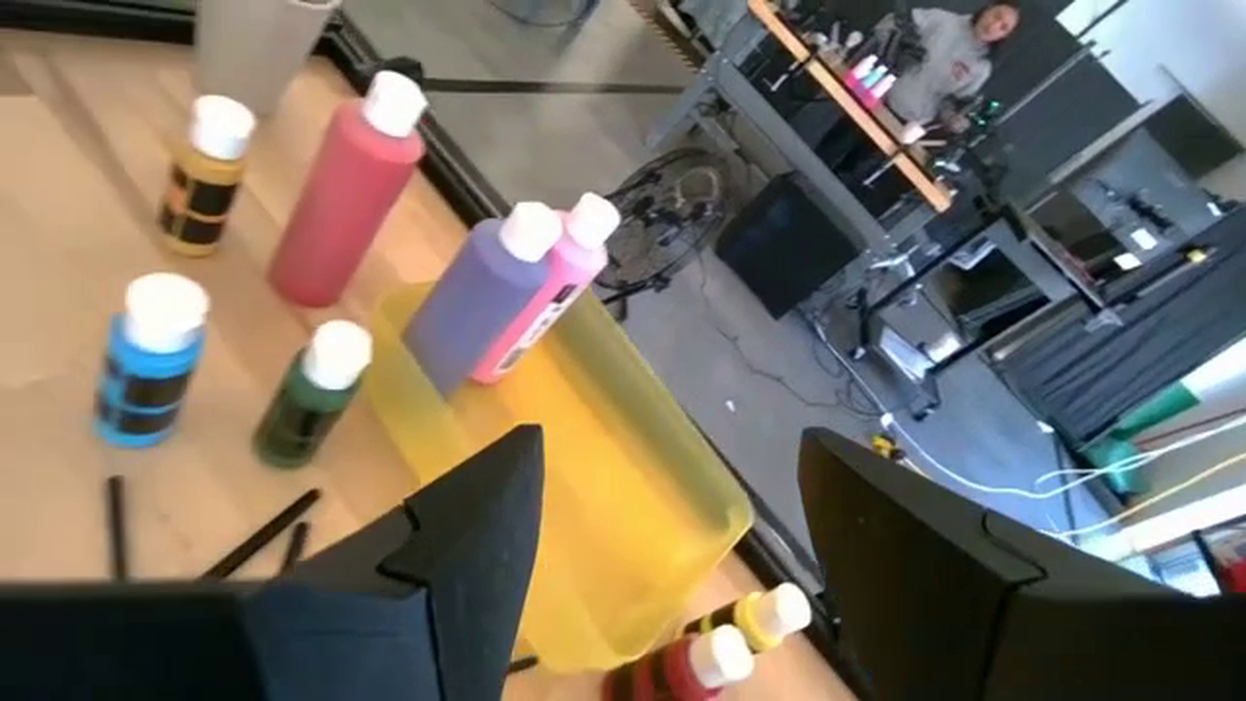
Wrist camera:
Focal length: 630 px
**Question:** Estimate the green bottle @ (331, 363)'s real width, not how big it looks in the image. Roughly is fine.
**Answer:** 31 mm

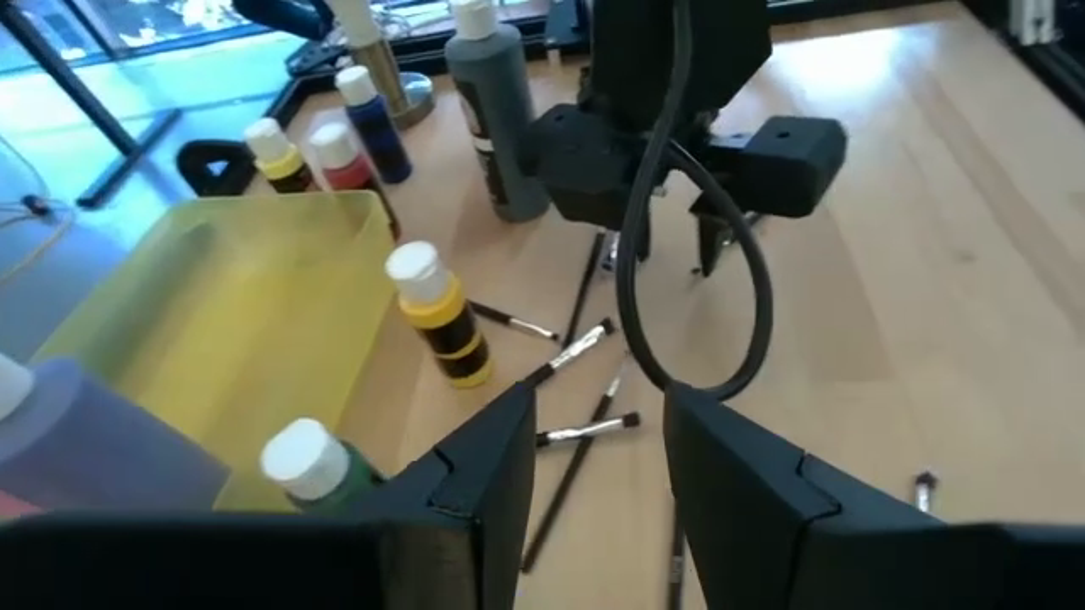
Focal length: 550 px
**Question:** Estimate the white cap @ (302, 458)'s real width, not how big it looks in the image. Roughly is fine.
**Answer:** 32 mm

